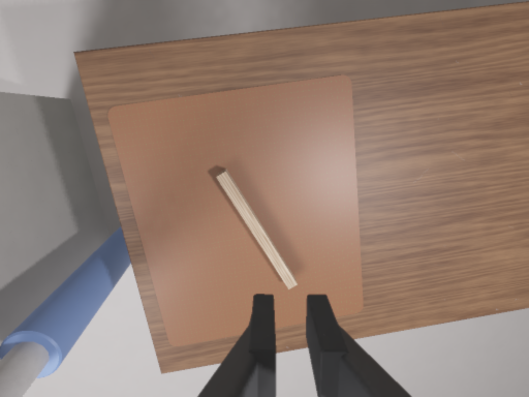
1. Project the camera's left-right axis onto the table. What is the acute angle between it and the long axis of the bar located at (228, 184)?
60 degrees
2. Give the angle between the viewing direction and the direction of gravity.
16 degrees
